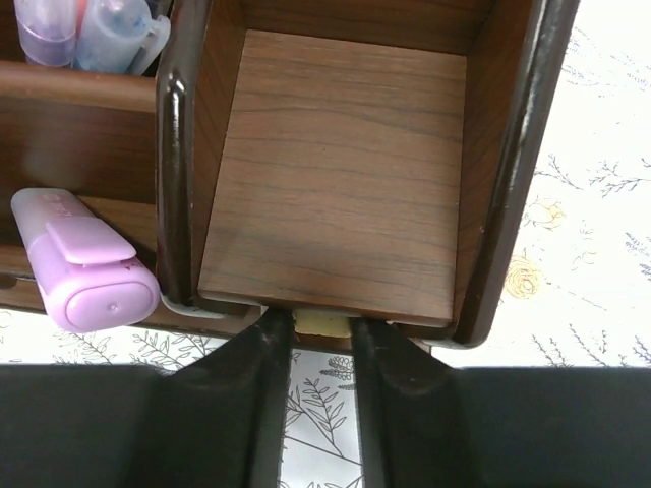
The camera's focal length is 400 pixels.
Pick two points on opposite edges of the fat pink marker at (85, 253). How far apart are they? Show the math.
True size ≈ 2.5 cm
Edges: (33, 271), (125, 240)
Apparent size = √((125 - 33)² + (271 - 240)²) = 97 px
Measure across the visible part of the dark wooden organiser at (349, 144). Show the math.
True size ≈ 8.2 cm
Edges: (159, 128), (531, 174)
Apparent size = √((531 - 159)² + (174 - 128)²) = 375 px
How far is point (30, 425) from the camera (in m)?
0.032
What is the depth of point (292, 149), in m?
0.111
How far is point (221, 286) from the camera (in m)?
0.103
